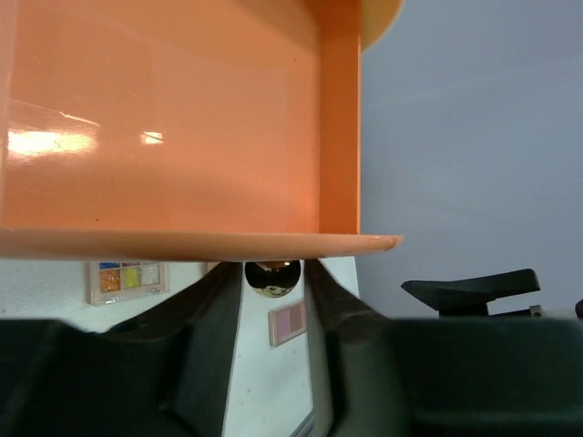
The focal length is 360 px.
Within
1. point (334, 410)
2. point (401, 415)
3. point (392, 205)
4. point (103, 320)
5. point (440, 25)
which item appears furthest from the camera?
point (392, 205)

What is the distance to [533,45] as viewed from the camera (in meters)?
0.530

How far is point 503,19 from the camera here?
543mm

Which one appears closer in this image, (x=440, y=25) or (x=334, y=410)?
(x=334, y=410)

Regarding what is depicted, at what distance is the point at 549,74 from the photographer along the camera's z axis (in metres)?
0.526

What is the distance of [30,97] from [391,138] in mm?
635

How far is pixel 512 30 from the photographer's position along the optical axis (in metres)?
0.540

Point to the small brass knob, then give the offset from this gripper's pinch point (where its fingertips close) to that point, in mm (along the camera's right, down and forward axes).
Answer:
[273,278], offset (1, 6, -7)

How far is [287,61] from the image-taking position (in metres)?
0.206

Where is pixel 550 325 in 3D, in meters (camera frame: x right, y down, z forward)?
(0.026, 0.010, 0.034)

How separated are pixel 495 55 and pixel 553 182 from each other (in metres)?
0.218

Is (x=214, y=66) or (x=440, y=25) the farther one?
(x=440, y=25)

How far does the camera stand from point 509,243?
1.962 feet

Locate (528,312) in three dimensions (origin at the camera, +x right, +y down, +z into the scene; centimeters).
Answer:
(23.2, 8.6, 33.6)

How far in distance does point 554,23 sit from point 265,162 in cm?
57.2

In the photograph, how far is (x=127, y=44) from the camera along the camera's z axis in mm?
131

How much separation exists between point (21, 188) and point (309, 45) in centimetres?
17.9

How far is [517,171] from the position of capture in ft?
1.877
